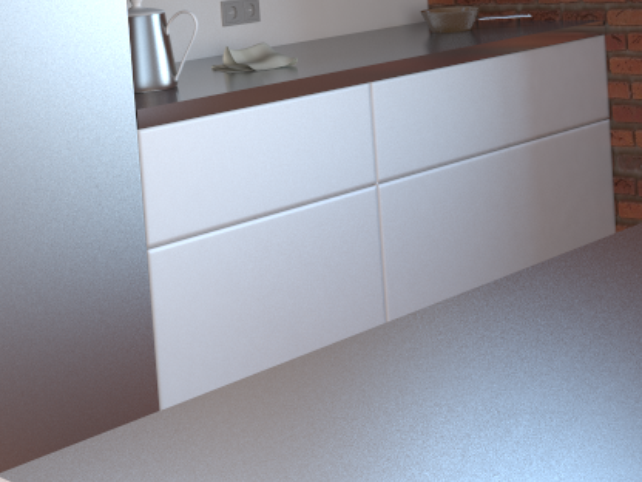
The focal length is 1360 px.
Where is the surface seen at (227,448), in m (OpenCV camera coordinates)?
(-0.07, 0.14, 0.98)

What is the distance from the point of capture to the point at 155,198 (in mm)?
3121

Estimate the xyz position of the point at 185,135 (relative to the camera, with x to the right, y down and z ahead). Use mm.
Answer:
(-315, -245, 3168)

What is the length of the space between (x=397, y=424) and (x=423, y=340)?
7.4 inches

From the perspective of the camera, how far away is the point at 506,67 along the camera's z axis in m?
4.08

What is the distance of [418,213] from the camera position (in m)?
3.84

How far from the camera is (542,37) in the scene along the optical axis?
4193mm

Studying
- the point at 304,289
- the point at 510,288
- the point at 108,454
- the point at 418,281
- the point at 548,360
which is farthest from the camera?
the point at 418,281

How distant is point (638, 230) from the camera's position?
1.52 metres

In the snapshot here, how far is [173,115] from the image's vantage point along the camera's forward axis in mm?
3128

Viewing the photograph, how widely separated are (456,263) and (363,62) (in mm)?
670

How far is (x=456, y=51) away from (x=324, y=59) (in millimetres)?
377

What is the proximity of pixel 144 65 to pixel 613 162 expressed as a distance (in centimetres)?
187

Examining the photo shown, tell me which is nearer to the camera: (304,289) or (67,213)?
(67,213)

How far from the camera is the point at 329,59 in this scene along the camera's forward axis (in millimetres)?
3833

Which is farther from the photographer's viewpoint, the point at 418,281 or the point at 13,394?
the point at 418,281

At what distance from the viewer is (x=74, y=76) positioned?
2898 millimetres

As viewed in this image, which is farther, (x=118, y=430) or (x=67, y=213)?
(x=67, y=213)

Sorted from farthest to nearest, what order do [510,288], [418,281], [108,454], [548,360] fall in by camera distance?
[418,281], [510,288], [548,360], [108,454]

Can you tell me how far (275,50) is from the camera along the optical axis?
4.22 meters

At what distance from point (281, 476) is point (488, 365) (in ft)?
0.84

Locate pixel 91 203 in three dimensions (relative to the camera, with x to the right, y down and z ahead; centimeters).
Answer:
(-50, -8, 298)

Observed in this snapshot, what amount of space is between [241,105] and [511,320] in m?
2.12
